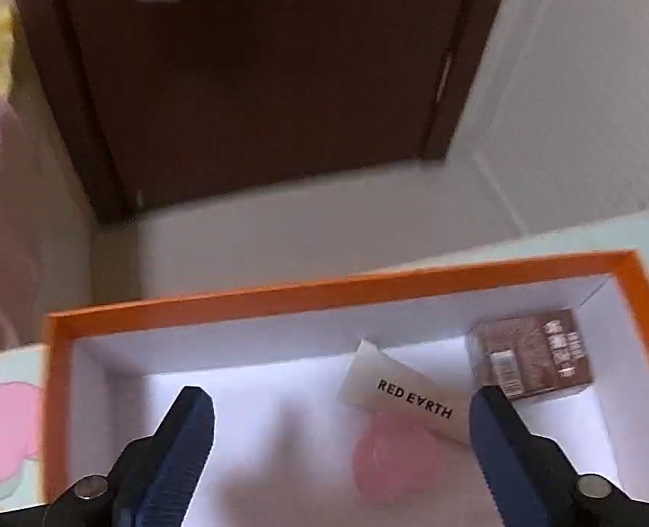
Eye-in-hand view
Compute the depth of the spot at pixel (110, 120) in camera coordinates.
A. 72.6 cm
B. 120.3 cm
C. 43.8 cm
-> A. 72.6 cm
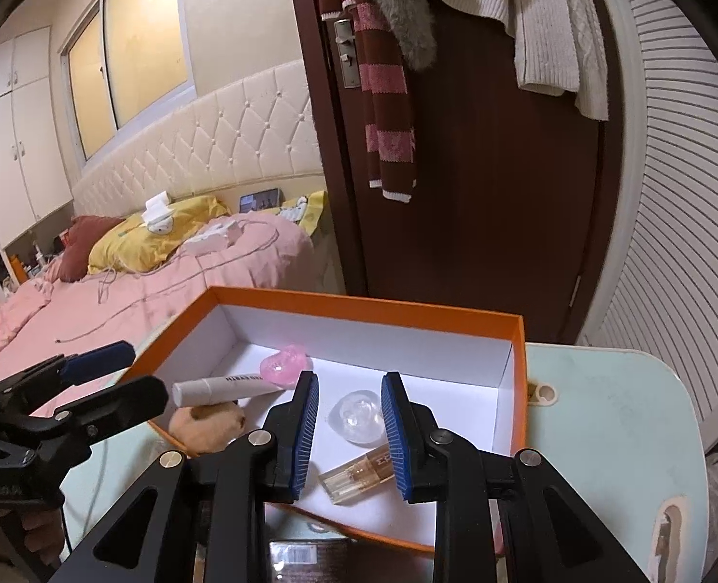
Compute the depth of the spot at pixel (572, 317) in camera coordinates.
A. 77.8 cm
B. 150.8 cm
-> A. 77.8 cm
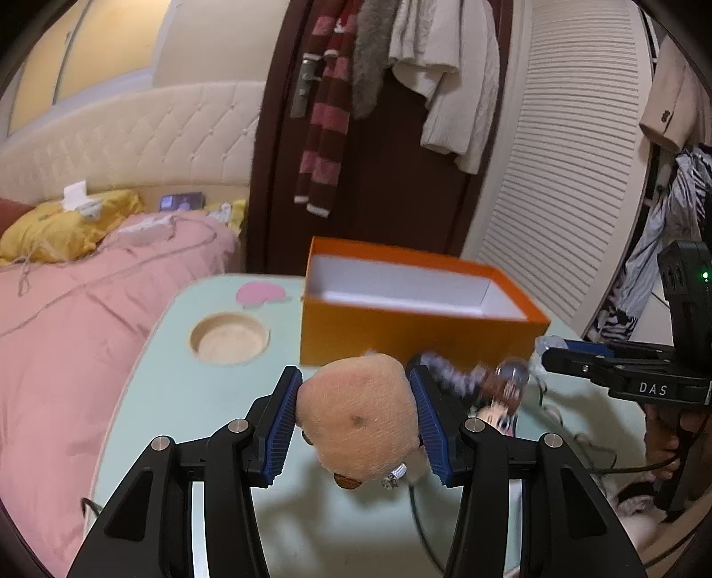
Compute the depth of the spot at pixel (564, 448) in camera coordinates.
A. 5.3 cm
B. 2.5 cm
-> A. 5.3 cm
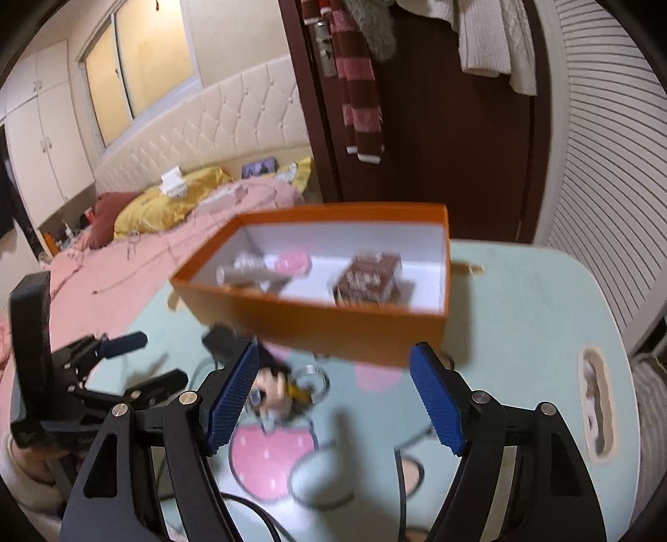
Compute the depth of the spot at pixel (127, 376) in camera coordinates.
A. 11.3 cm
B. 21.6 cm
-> B. 21.6 cm
